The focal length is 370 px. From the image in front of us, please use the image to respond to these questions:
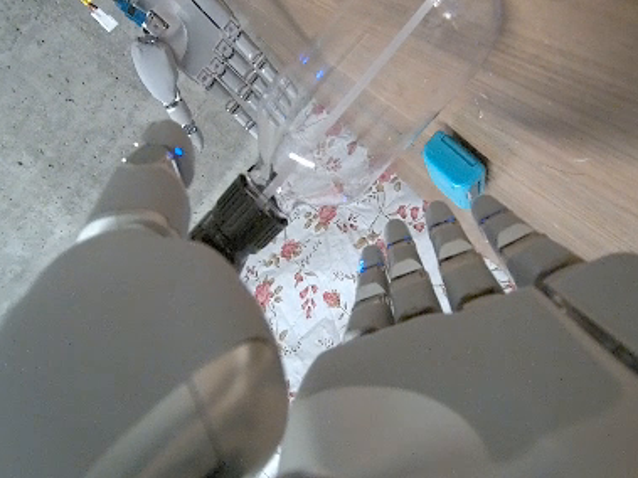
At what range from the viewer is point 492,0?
14.7 centimetres

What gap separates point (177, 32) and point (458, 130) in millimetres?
322

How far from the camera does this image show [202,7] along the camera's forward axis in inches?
16.27

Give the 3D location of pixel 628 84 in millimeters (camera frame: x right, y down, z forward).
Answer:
(111, -51, 128)

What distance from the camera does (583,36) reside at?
0.423 ft

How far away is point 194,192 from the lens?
110.1 centimetres

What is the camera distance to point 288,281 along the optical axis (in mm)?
864

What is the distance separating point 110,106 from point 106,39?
0.132 m

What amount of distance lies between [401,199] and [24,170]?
2.702ft

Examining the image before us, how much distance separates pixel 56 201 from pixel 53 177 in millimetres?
59

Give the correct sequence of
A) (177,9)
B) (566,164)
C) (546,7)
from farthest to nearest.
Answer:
(177,9)
(566,164)
(546,7)

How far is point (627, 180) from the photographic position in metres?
0.167

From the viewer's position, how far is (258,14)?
699 millimetres

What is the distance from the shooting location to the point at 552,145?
19.7 centimetres

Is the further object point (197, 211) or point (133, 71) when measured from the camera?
point (197, 211)

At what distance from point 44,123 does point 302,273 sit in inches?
24.44

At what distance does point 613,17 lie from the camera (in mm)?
114

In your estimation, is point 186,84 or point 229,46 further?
point 186,84

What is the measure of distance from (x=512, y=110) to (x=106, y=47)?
86.0 centimetres

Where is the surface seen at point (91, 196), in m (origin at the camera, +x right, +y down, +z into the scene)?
(-0.562, -0.099, 0.953)

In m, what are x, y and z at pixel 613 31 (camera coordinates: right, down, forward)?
(0.097, -0.063, 0.117)

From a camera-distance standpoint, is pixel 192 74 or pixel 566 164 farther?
pixel 192 74

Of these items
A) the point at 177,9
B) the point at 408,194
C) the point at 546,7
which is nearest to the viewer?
the point at 546,7
